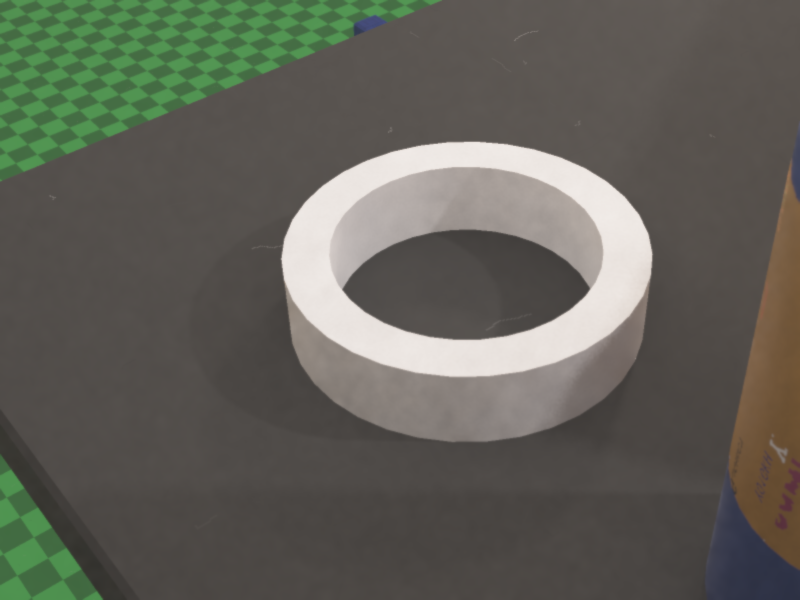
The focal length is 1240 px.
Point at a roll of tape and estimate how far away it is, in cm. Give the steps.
Pixel: (467, 372)
Opposite edges: (286, 292), (647, 292)
Span in pixels = 647 - 286 = 361 px
Real span: about 9.6 cm
Depth = focal length * real span / span in pixels = 1240 * 9.6 / 361 = 33.0 cm
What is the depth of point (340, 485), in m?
0.312
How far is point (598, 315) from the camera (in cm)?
32.0
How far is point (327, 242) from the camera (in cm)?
34.7
